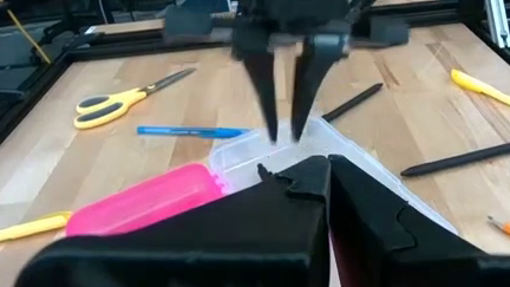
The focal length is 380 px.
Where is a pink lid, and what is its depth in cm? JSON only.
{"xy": [188, 187], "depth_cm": 37.9}
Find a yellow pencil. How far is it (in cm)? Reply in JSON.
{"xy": [465, 80], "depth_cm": 50.8}
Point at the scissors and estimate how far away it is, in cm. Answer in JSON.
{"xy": [102, 109], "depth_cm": 53.7}
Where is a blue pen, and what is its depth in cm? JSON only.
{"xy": [203, 132], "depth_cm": 47.7}
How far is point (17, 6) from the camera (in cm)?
191.6
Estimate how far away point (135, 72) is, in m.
0.64
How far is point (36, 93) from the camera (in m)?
0.58
